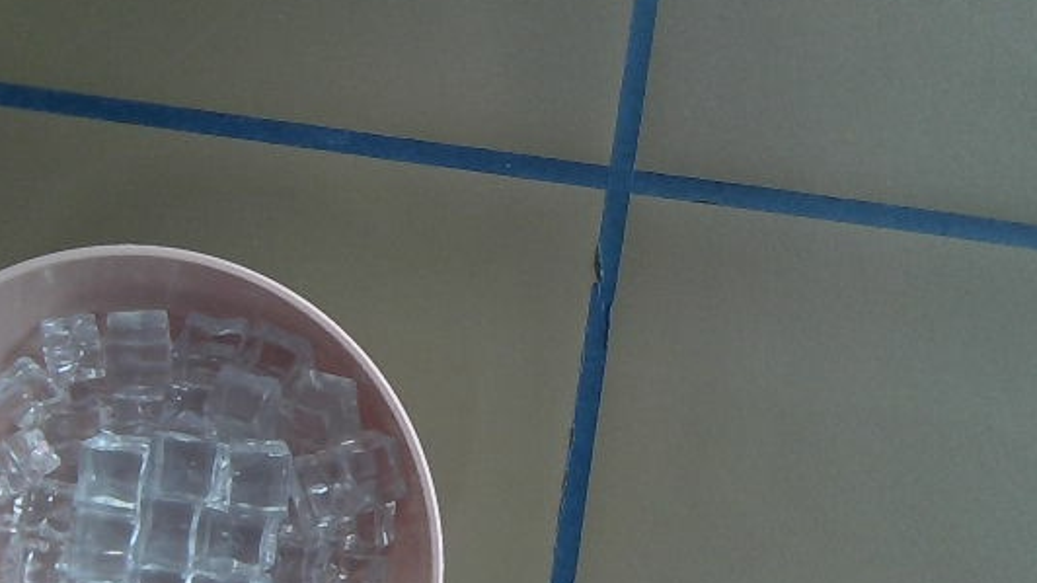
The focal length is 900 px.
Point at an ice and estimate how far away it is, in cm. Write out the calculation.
Pixel: (69, 336)
Opposite edges: (67, 315), (76, 379)
Span in pixels = √((76 − 67)² + (379 − 315)²) = 65 px
Real span ≈ 2.4 cm
Distance = focal length × real span / span in pixels = 900 × 2.4 / 65 = 33.2 cm
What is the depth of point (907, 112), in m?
0.383
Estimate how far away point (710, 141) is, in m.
0.384
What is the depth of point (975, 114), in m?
0.383
